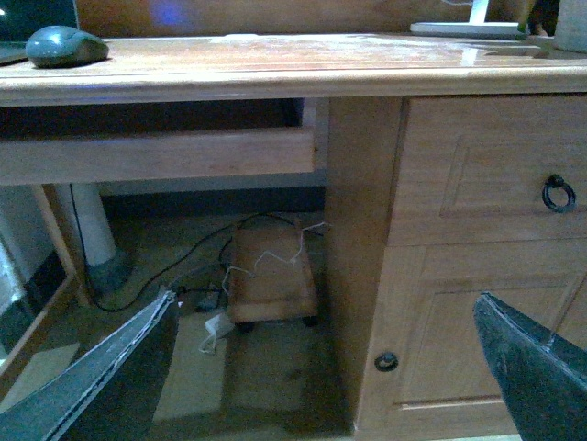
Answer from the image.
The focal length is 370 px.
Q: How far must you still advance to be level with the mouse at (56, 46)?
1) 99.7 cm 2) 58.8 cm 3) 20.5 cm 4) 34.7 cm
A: 4
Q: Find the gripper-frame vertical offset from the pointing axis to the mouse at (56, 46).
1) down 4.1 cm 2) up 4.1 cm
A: 2
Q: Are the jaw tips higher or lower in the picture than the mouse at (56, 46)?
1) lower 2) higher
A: 1
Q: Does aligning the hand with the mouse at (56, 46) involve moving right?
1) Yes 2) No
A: 2
